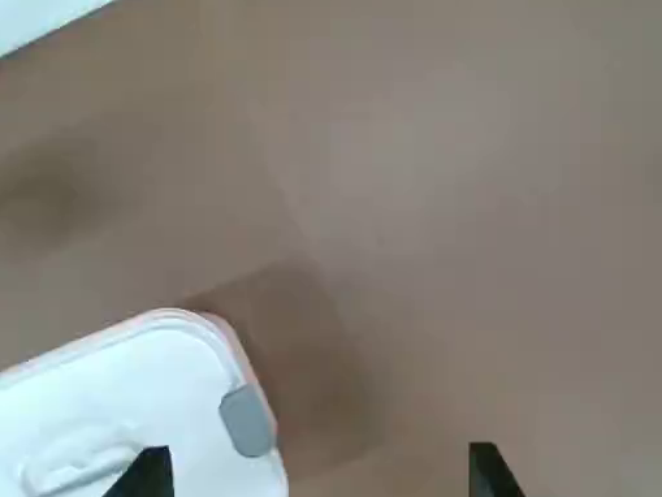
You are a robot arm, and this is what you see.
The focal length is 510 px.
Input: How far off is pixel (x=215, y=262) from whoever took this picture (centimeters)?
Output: Approx. 61.3 centimeters.
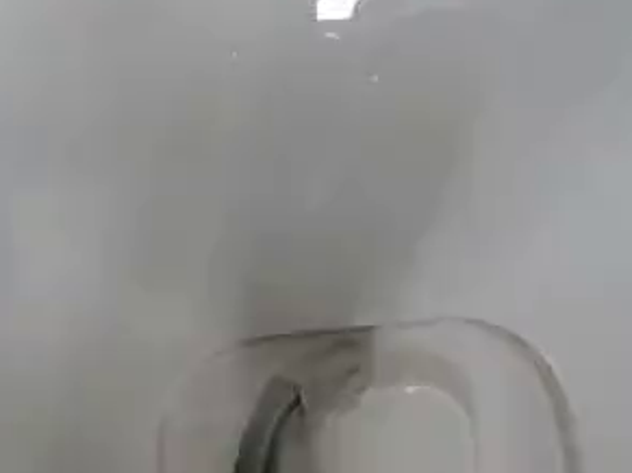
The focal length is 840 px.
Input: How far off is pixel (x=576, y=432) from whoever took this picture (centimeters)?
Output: Approx. 18.8 centimeters.
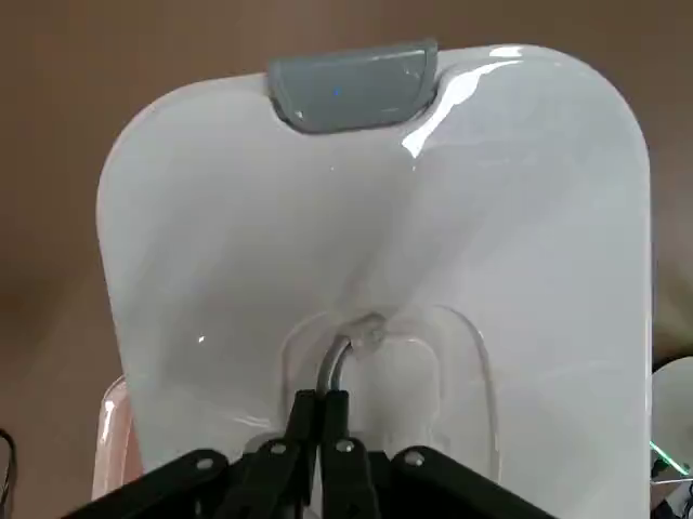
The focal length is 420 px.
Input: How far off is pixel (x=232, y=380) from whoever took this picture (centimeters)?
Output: Approx. 17.6 centimeters.
